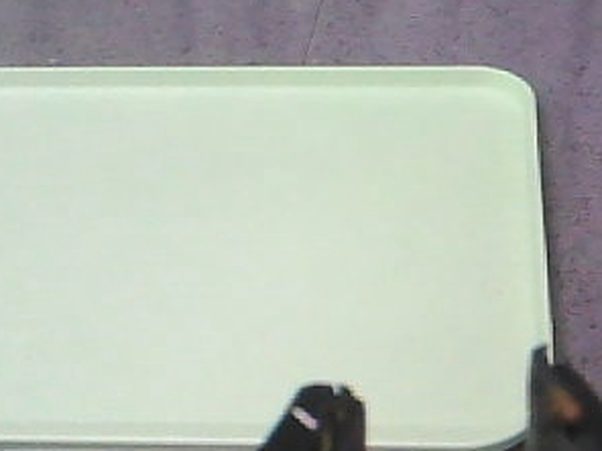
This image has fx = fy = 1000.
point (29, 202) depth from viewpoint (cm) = 50.6
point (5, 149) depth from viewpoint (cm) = 54.6
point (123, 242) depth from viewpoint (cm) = 47.2
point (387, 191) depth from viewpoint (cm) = 48.1
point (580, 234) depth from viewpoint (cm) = 44.5
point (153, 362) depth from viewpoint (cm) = 41.2
